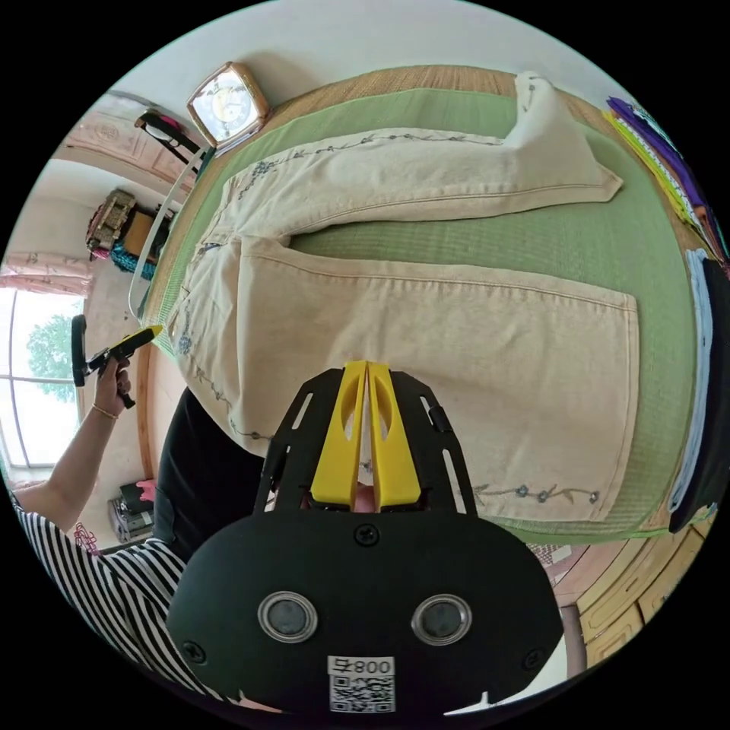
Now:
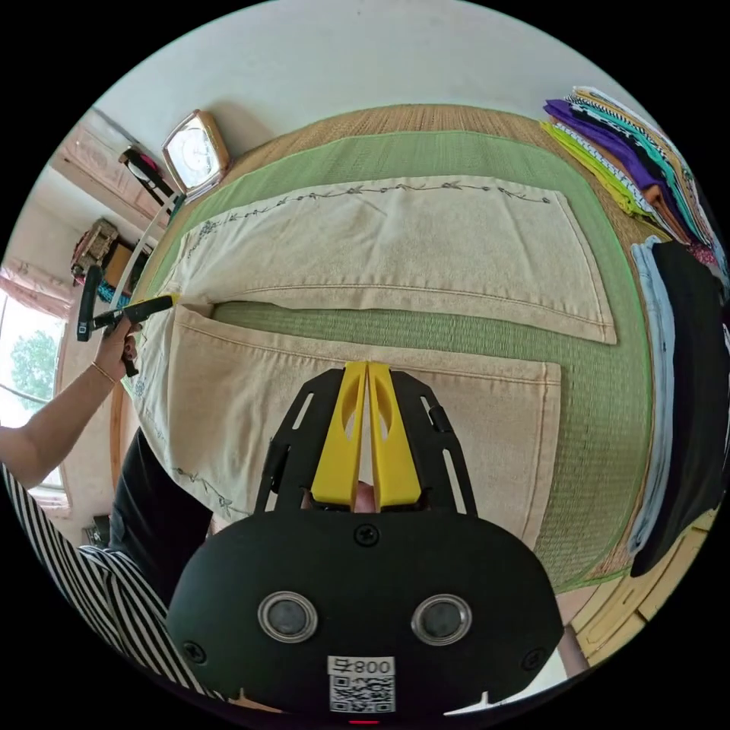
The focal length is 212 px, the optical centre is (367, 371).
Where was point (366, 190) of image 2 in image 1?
[471, 140]
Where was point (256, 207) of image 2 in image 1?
[331, 143]
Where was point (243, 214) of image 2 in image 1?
[313, 151]
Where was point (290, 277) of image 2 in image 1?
[408, 212]
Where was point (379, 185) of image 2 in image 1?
[482, 138]
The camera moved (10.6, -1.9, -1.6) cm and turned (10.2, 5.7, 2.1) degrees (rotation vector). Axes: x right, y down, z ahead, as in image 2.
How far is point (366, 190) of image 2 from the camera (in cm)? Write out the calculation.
In image 1: (471, 140)
Lens distortion: too large to triangulate
Depth ≈ 23.0 cm
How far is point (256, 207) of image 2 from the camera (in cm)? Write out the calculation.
In image 1: (331, 143)
Lens distortion: too large to triangulate
Depth ≈ 29.9 cm
